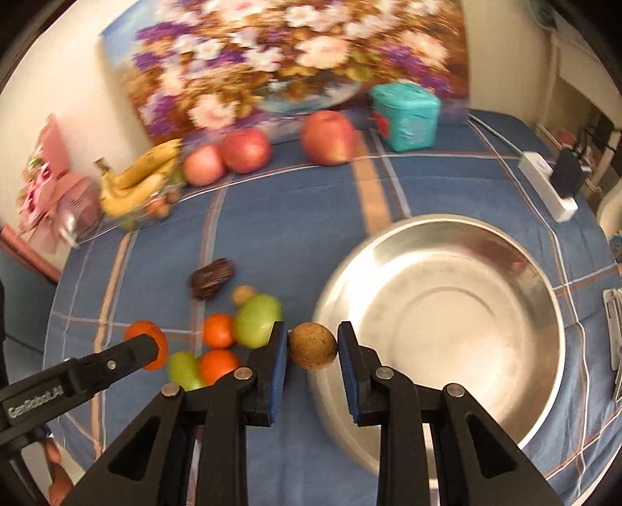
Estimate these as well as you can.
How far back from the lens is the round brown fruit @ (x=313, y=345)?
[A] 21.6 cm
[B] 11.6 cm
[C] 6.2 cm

B

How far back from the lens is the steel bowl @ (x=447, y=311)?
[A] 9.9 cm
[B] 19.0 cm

B

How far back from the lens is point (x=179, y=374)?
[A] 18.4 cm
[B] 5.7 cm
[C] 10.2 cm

A

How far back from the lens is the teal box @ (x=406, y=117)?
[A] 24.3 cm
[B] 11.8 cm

A

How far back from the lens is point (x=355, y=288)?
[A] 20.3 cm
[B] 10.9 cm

A

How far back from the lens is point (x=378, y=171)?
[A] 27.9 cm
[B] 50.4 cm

A

